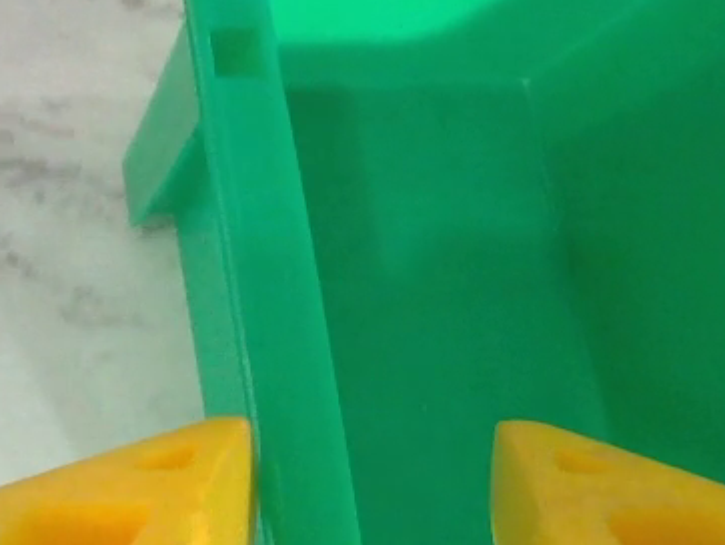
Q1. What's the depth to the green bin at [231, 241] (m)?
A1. about 0.096 metres

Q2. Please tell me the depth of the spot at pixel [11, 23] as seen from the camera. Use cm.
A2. about 16.4 centimetres

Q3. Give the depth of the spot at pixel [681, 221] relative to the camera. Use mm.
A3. about 172 millimetres

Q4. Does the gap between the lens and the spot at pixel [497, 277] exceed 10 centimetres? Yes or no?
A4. yes

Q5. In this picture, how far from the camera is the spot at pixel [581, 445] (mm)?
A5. about 85 millimetres

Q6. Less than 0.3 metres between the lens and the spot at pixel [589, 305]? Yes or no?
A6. yes

